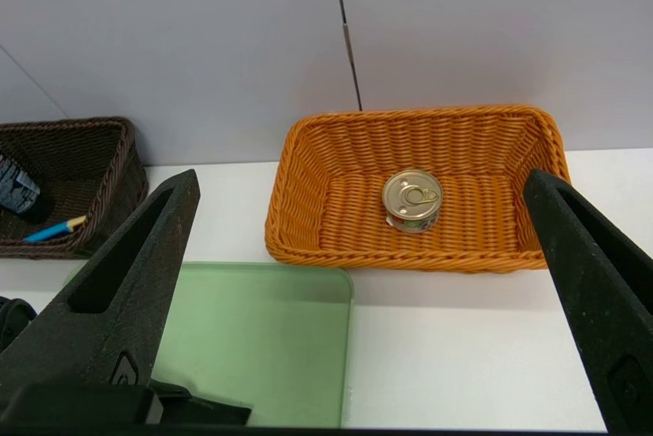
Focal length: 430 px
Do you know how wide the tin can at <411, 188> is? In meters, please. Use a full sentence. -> The width across the tin can at <411, 188> works out to 0.063 meters.
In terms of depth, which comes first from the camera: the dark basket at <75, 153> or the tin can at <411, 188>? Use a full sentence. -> Of the dark basket at <75, 153> and the tin can at <411, 188>, the one in front from the camera's view is the tin can.
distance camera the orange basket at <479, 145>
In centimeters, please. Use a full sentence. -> From where the picture was taken, the orange basket at <479, 145> is about 49.6 centimeters away.
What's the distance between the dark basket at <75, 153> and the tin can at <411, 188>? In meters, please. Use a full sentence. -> Measured point to point, the dark basket at <75, 153> and the tin can at <411, 188> are 0.485 meters apart.
